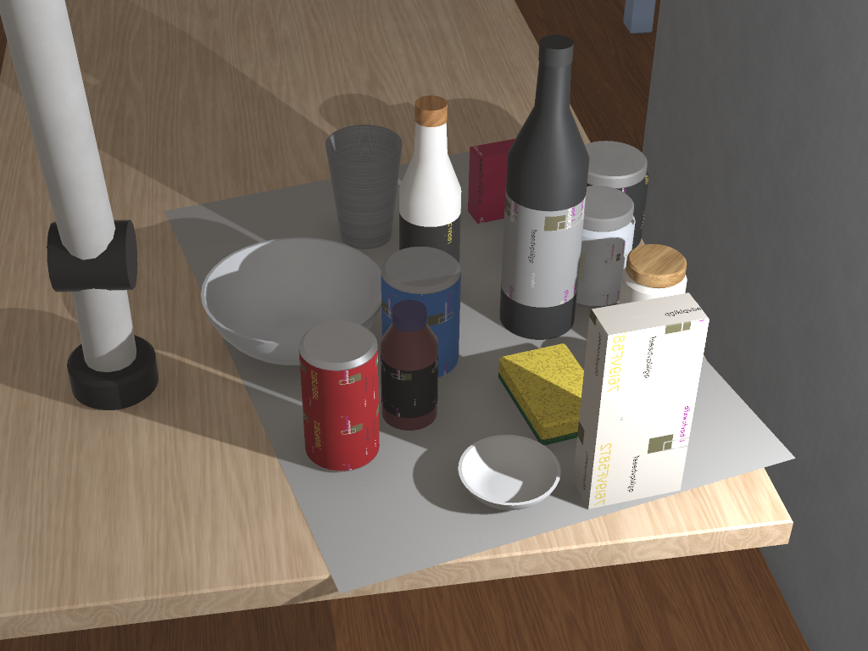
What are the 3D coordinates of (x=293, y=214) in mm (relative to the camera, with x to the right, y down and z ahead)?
(-158, -126, 1496)

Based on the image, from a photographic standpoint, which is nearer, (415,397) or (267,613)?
(415,397)

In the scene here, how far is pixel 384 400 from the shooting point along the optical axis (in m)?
1.201

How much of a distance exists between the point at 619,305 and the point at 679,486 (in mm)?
194

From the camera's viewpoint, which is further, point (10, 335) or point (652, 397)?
point (10, 335)

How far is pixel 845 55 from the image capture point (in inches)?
65.87

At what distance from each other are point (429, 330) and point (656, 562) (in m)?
1.062

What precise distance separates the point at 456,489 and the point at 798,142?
0.932 metres

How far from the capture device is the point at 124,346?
1206 millimetres

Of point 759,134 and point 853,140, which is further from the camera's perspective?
point 759,134

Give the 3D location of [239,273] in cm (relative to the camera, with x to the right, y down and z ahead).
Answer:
(-19.5, -5.2, 133.0)

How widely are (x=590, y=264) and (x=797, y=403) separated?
2.385 feet

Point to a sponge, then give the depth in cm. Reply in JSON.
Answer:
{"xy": [545, 391], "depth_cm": 121.4}

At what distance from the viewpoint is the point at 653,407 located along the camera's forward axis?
1075mm

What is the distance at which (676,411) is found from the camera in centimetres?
108.6

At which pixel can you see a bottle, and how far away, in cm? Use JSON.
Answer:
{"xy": [409, 369], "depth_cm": 116.2}

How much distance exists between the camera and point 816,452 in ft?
6.138

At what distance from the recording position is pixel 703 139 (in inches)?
86.57

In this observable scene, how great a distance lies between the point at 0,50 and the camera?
3.537m
